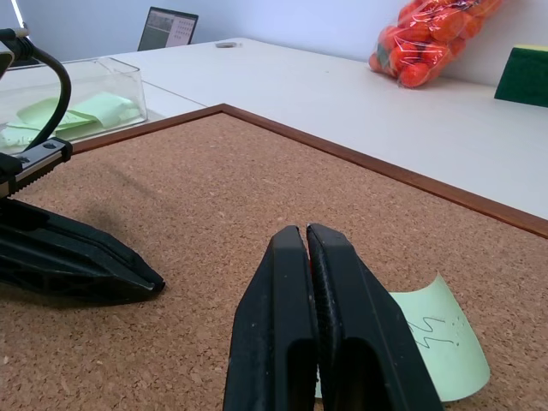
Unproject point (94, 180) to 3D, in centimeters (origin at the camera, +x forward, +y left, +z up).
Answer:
(24.0, 12.6, 1.8)

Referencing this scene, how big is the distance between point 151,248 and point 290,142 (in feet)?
0.545

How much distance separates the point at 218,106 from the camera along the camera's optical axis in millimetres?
375

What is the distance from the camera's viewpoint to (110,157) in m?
0.270

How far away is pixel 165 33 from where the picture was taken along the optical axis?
0.982m

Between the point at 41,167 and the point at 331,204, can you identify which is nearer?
the point at 41,167

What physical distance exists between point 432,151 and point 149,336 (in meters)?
0.278

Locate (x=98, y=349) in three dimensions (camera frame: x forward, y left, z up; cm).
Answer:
(13.0, 6.7, -5.7)

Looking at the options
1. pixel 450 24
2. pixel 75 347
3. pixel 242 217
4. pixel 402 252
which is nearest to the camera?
pixel 75 347

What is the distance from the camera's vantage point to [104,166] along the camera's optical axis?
0.842ft

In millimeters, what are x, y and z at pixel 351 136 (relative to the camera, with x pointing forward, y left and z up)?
(326, -80, 67)

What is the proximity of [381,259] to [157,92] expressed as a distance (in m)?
0.405

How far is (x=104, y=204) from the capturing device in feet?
0.702

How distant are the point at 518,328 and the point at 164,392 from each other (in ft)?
0.476

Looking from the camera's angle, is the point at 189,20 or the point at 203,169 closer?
the point at 203,169

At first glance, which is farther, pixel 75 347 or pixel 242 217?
pixel 242 217

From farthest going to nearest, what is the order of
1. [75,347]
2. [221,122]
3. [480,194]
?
[221,122]
[480,194]
[75,347]

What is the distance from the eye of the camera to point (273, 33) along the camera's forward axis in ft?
2.576

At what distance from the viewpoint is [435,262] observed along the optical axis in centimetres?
17.4

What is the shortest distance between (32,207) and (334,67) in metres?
0.562

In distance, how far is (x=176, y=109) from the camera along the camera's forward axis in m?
0.398

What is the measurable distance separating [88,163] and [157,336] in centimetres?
18.1

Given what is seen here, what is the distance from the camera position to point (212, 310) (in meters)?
0.146
